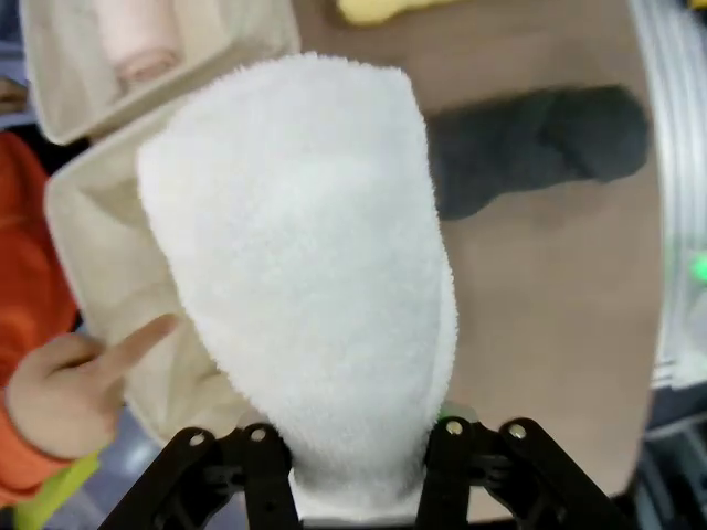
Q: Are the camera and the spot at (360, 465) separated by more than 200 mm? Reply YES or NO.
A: NO
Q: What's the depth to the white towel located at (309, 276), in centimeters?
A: 8.5 cm
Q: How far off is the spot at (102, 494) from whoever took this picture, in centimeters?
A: 208.2 cm
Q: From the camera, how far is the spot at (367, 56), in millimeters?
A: 315 mm
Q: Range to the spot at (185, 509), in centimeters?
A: 8.4 cm
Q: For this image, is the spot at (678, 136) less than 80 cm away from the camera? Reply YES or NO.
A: YES
